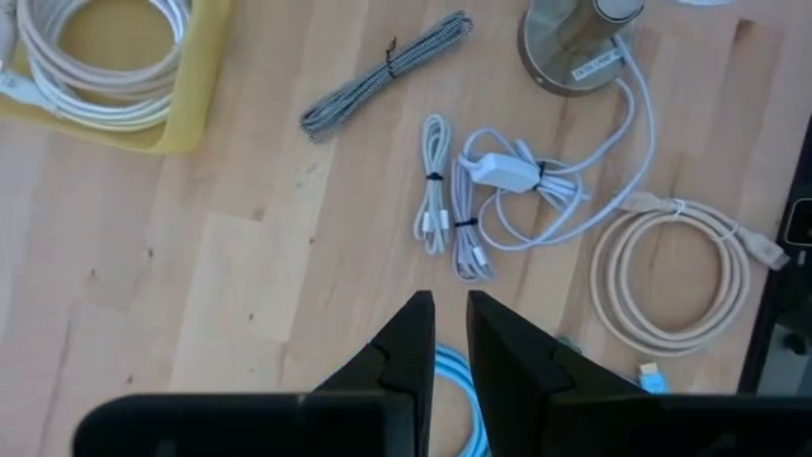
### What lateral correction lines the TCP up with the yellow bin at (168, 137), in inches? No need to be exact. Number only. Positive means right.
-7

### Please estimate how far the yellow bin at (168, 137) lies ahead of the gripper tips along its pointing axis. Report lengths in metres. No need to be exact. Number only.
0.21

